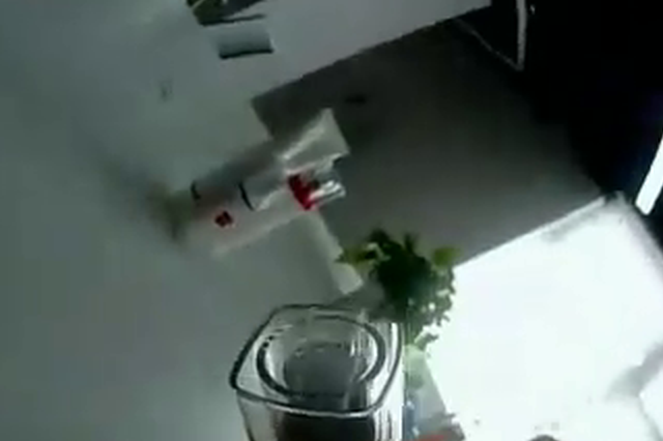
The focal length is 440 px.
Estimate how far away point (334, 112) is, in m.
3.426
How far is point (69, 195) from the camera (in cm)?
25.4
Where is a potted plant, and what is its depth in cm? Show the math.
Pixel: (398, 278)
Endpoints: (376, 228), (446, 318)
Size in pixels = sqrt((446 - 376)^2 + (318 - 228)^2) = 114 px
True size: about 35.0 cm
Depth = focal length * true size / size in pixels = 440 * 35.0 / 114 = 135.1 cm
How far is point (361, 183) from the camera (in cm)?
314.5
